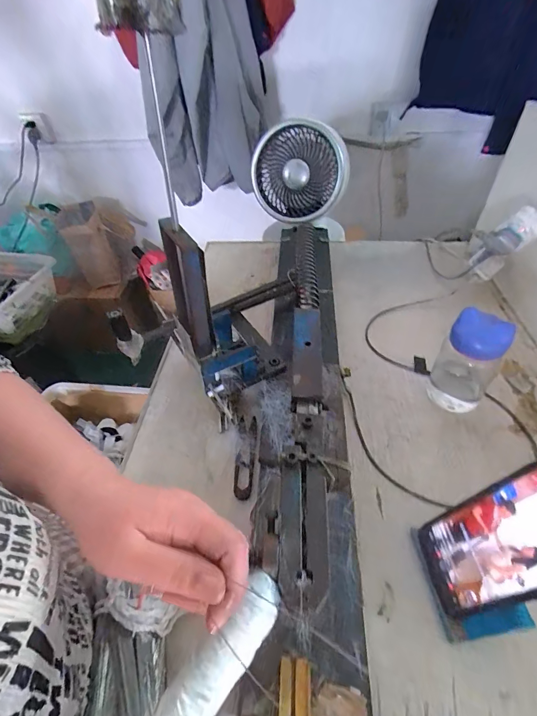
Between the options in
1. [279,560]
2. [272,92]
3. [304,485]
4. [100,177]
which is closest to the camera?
[279,560]

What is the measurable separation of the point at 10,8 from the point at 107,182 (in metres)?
0.494

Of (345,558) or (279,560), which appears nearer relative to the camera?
(279,560)

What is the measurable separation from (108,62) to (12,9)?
33.2 centimetres

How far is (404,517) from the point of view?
404 millimetres

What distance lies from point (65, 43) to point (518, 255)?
1297 millimetres

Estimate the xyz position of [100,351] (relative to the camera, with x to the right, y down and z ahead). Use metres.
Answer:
(-0.701, -0.029, 1.478)

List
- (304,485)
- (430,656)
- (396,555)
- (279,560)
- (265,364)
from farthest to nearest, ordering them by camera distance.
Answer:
(265,364), (396,555), (430,656), (304,485), (279,560)

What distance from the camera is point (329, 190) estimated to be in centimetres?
78.7

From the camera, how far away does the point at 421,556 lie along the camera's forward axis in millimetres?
374

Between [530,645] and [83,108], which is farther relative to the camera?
[83,108]

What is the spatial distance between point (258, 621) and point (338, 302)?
564 millimetres

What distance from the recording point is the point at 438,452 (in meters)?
0.459

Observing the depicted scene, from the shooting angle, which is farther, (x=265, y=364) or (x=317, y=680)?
(x=265, y=364)

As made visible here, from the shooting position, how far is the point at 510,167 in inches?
27.54

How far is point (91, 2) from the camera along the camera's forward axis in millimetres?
914

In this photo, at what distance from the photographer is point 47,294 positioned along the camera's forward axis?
46.87 inches

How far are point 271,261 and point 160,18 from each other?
0.577 meters

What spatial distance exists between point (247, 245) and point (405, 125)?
81.1 centimetres

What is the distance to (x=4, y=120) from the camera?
124.1 centimetres

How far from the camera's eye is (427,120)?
1132mm

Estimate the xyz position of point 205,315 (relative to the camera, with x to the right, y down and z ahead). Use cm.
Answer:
(-6.5, -4.3, 36.6)

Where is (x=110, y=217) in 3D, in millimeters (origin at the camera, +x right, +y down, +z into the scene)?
(-615, -547, 1385)
